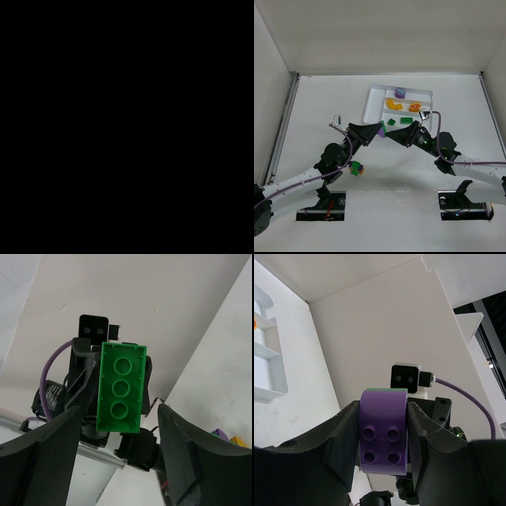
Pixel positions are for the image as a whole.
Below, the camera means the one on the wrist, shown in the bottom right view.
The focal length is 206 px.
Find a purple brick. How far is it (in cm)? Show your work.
Position in the image: (383, 432)
Endpoints: (383, 389), (383, 474)
Size in the image = 474 - 389 = 85 px
Real size ~ 5.8 cm
Distance from the camera = focal length * real size / size in the image = 206 * 5.8 / 85 = 14.1 cm
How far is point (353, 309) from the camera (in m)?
0.852
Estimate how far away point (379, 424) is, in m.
0.133
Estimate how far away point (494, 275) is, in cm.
114.9
